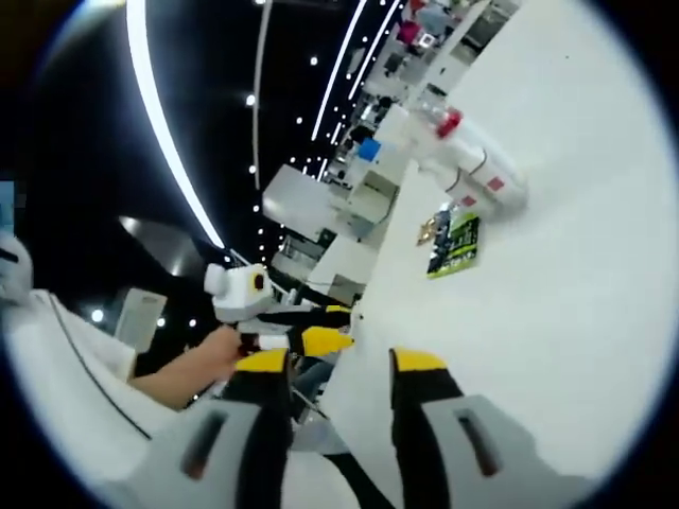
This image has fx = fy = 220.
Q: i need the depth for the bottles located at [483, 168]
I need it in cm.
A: around 17.9 cm
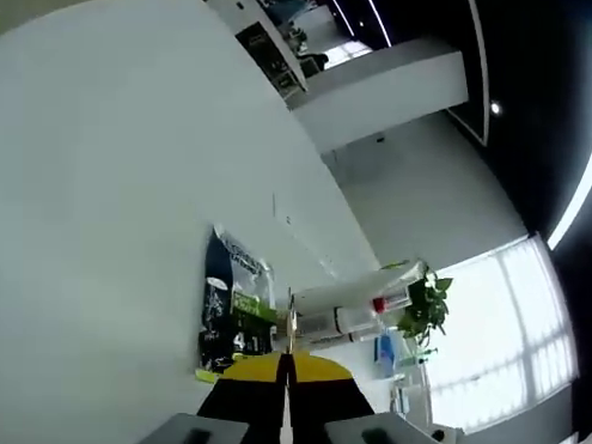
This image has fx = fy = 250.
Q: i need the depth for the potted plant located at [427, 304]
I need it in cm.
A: around 92.8 cm
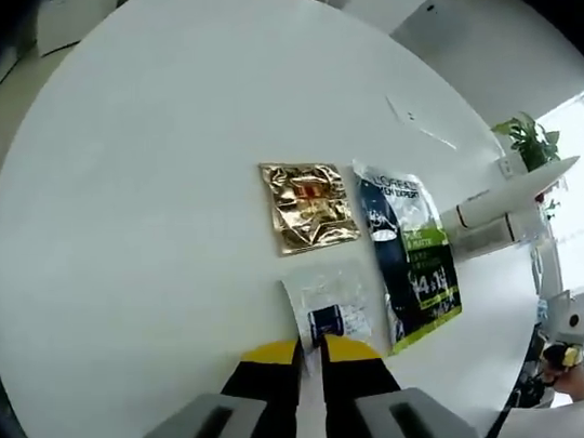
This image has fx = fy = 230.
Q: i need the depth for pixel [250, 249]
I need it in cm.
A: around 12.8 cm
